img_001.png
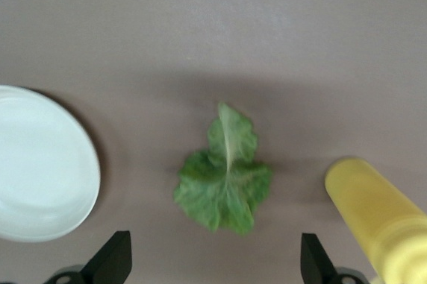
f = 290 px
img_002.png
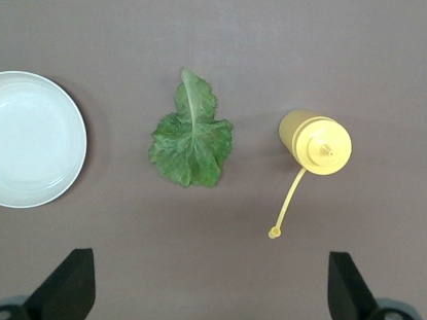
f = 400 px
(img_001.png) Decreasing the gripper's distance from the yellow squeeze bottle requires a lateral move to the right.
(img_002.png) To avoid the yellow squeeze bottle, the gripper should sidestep left.
